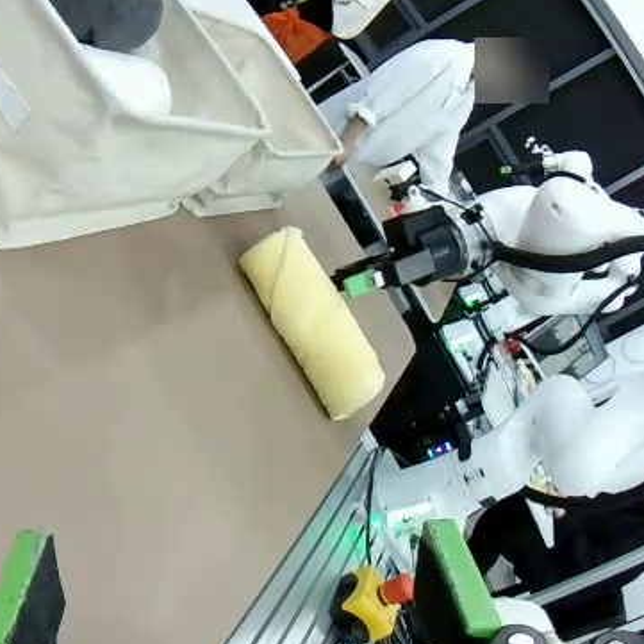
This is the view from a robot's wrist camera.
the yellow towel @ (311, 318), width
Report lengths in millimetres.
Maybe 80 mm.
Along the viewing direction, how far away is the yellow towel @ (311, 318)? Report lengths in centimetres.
68.6 cm from the camera.
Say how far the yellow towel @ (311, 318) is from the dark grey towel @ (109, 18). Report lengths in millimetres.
Approximately 366 mm.
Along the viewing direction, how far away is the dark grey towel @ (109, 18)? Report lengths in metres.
Close to 0.497 m.
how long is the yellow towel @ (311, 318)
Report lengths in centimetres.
That's around 20.8 cm.
